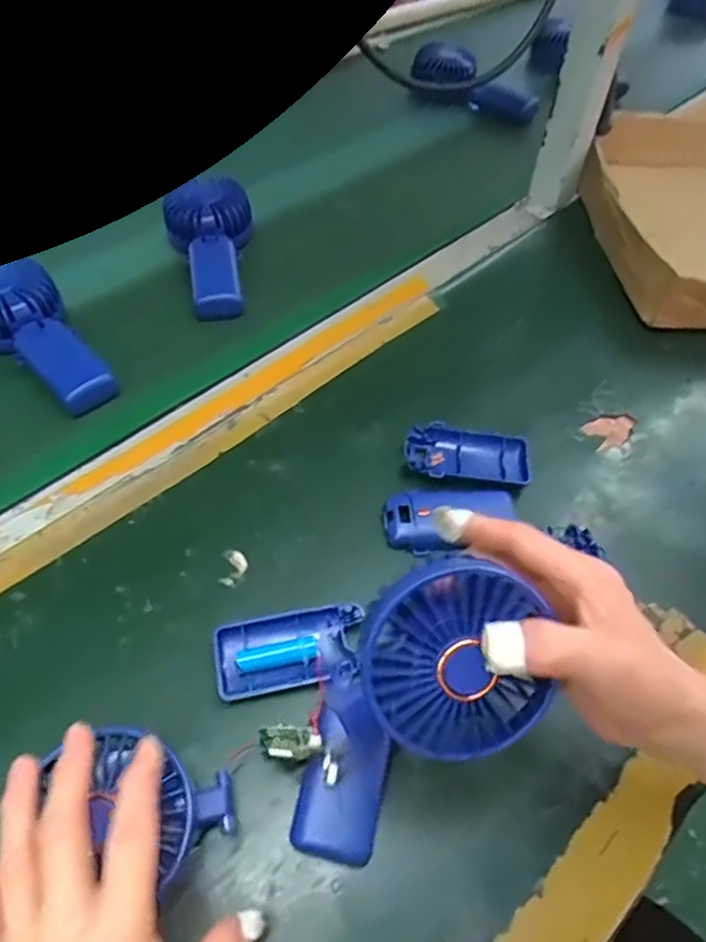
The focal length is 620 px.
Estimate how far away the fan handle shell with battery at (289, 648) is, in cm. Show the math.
Edges: (212, 649), (364, 617)
True size ≈ 9.4 cm
Size in the image = sqrt((364 - 212)^2 + (649 - 617)^2) = 155 px
Depth = focal length * true size / size in the image = 620 * 9.4 / 155 = 37.6 cm
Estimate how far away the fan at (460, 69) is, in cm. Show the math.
Edges: (418, 50), (528, 124)
True size ≈ 18.1 cm
Size in the image = sqrt((528 - 418)^2 + (124 - 50)^2) = 133 px
Depth = focal length * true size / size in the image = 620 * 18.1 / 133 = 84.4 cm
